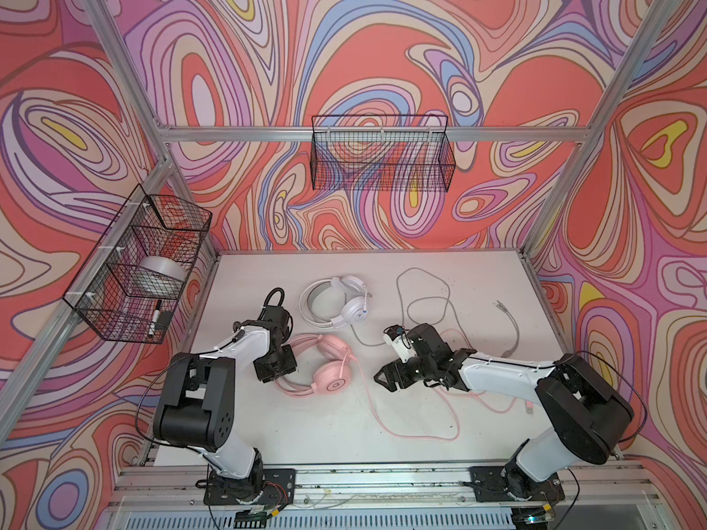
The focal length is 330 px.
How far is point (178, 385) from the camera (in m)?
0.472
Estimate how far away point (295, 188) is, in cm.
108.2
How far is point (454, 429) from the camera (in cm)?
83.3
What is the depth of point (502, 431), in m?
0.832
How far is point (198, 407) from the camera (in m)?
0.469
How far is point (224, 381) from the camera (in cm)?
47.0
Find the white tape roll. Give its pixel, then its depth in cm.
(154, 276), 71.1 cm
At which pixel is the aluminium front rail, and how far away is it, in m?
(424, 488), 0.754 m
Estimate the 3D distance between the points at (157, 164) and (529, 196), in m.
1.178
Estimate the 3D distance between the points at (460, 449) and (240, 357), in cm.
58.4
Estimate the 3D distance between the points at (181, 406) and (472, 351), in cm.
52.9
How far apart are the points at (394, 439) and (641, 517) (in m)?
0.552
